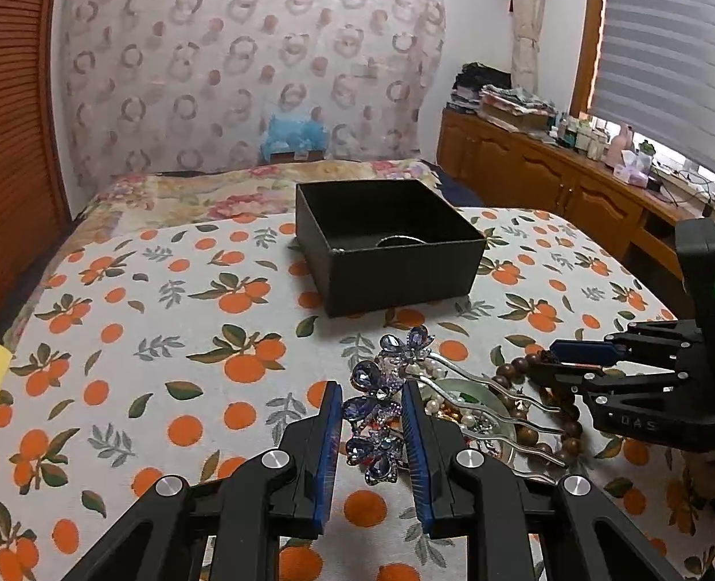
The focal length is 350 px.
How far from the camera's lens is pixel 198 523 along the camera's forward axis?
0.199ft

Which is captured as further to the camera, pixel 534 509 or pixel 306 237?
pixel 306 237

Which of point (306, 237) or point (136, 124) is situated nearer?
point (306, 237)

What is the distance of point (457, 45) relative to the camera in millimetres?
1841

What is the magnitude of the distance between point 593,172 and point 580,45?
3.197 ft

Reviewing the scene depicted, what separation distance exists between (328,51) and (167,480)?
86.40 inches

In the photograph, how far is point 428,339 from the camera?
0.453ft

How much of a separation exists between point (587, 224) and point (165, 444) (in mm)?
1585

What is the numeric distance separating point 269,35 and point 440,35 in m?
1.044

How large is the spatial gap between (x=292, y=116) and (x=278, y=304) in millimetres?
1964

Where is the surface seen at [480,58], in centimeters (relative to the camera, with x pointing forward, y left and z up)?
(190.9, -80.7, 158.7)

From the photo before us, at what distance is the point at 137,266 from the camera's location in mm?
293

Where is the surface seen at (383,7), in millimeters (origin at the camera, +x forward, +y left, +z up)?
(1596, -132, 1685)

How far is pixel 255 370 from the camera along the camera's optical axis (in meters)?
0.216

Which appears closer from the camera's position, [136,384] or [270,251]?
[136,384]

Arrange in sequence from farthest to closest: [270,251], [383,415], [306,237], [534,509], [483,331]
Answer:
[270,251]
[306,237]
[483,331]
[383,415]
[534,509]

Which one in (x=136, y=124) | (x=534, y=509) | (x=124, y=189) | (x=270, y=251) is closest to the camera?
(x=534, y=509)

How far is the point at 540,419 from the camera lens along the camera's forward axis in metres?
0.199

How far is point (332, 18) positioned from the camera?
158.9cm

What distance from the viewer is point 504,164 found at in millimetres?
1702

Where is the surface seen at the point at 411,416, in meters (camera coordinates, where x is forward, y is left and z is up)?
(0.099, -0.016, -0.037)

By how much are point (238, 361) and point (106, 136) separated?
2.128 metres

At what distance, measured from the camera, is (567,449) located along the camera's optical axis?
0.568 ft
